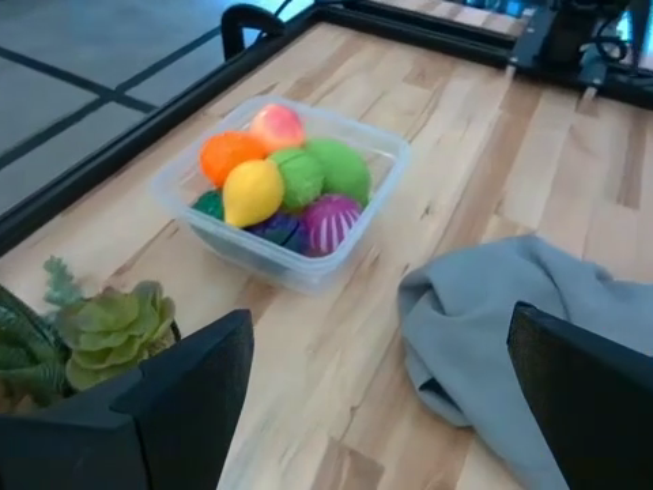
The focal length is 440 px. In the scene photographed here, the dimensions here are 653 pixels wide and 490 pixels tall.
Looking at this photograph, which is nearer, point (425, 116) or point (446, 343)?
point (446, 343)

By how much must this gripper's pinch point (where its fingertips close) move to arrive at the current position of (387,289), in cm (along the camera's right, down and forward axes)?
(3.8, 1.7, 25.8)

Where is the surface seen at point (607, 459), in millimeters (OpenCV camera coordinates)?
(47, 36, 71)

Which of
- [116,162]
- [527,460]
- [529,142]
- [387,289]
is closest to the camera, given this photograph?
[527,460]

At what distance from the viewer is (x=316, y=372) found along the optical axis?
31.8cm

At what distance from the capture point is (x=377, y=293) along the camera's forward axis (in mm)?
365

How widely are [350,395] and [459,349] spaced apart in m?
0.082

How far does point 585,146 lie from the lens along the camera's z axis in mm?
504

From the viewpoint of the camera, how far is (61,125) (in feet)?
6.368

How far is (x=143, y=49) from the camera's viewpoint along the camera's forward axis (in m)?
2.415

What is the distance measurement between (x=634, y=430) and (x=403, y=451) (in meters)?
0.242

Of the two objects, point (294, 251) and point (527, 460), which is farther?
point (294, 251)

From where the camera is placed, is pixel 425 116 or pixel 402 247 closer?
pixel 402 247

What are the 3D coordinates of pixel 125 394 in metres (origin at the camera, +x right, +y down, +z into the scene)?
(-0.029, 0.022, 0.065)

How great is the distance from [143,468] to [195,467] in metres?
0.017

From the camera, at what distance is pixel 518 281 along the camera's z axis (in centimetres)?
31.2

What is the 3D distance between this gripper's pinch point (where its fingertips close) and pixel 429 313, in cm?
20.5

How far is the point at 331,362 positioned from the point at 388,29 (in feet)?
1.779

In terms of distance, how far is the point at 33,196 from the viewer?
40.1 centimetres

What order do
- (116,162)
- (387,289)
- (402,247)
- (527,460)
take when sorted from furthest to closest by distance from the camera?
(116,162)
(402,247)
(387,289)
(527,460)

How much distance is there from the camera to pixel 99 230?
0.403 meters

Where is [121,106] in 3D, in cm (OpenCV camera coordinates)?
(-94.0, -63.4, 204.5)

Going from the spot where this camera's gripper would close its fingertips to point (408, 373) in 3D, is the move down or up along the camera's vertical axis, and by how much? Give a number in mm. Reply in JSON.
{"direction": "down", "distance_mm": 69}

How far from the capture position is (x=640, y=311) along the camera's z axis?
278mm

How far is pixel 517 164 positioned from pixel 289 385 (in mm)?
348

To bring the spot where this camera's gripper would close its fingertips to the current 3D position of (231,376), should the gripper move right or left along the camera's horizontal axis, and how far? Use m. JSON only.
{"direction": "left", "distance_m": 0.032}

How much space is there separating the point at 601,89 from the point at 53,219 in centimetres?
65.9
